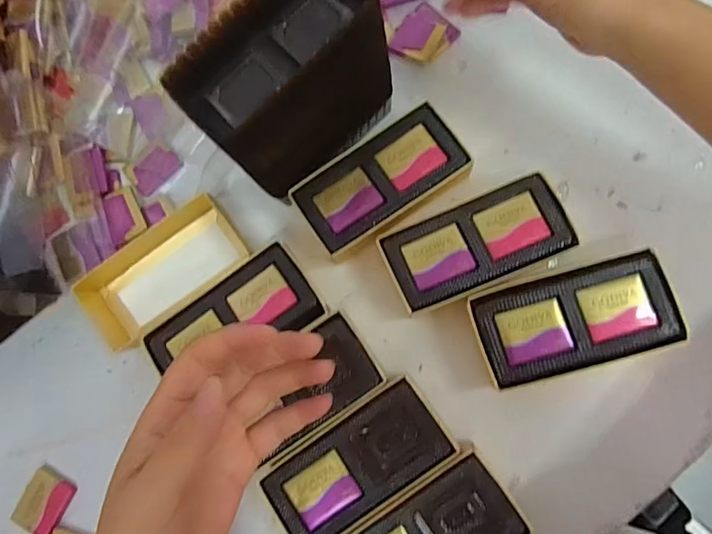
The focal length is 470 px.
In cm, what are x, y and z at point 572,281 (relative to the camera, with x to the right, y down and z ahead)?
(13.2, 0.9, 28.5)

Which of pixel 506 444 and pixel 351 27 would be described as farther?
pixel 506 444

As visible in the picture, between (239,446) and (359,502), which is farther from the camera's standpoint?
(359,502)

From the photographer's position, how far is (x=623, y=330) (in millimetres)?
277

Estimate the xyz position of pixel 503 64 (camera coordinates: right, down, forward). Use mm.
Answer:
(109, -150, 348)

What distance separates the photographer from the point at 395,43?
1.115 ft

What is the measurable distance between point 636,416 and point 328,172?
253 millimetres

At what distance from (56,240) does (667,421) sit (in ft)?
1.462

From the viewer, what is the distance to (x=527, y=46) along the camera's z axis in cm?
34.4

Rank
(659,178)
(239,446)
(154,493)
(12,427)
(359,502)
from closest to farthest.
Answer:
(154,493), (239,446), (359,502), (659,178), (12,427)

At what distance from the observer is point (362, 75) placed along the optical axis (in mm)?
282

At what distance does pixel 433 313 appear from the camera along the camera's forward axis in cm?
32.3

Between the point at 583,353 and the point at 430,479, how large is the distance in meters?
0.117

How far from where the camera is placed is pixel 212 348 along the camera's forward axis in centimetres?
20.6

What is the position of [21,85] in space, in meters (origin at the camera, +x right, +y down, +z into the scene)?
(-0.263, -0.143, 0.370)

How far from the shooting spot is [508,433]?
0.305 metres

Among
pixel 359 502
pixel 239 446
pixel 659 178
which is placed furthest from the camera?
pixel 659 178

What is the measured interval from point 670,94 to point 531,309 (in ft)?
0.450

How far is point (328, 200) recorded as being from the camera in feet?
1.044

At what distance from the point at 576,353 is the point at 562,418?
0.177 feet

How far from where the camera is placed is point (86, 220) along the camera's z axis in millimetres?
361

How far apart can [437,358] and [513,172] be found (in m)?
0.141

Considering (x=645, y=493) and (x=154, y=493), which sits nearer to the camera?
(x=154, y=493)
